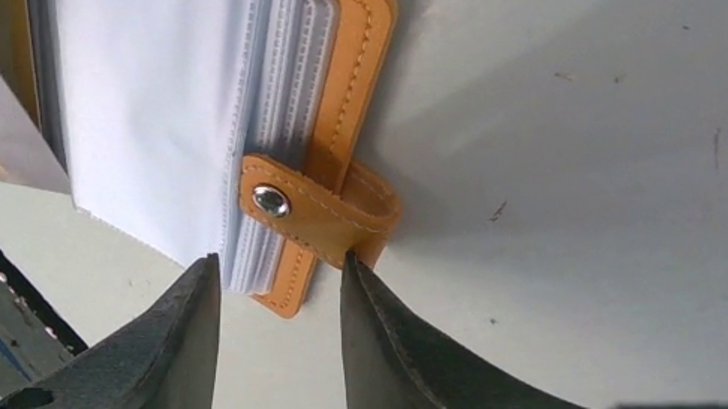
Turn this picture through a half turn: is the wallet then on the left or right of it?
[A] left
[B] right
[B] right
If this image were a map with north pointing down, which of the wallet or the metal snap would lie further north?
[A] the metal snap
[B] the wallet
[A] the metal snap
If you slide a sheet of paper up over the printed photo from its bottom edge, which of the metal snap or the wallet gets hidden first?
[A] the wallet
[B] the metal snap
[B] the metal snap
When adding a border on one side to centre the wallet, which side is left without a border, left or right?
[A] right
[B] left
[A] right
